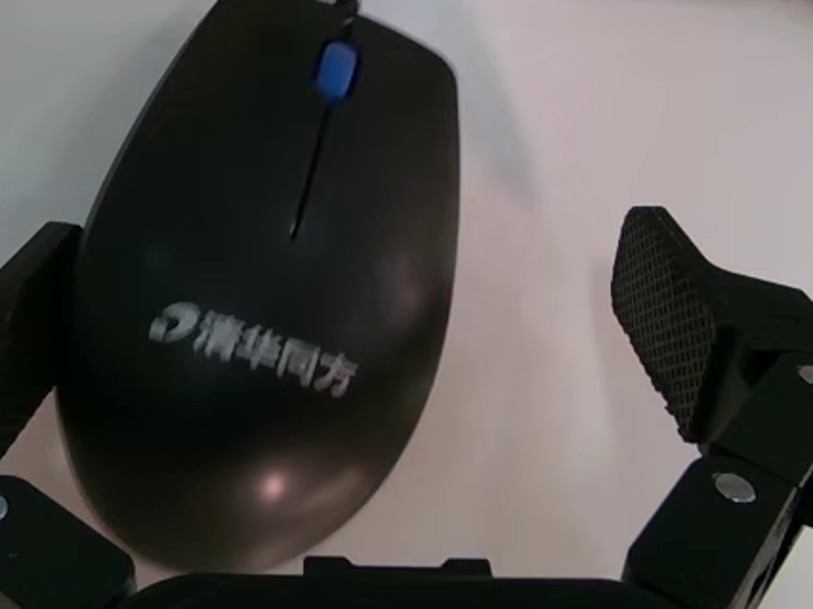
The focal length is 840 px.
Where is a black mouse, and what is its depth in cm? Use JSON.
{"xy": [268, 243], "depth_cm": 13.5}
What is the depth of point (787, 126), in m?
0.223
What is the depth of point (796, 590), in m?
0.171
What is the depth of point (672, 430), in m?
0.178
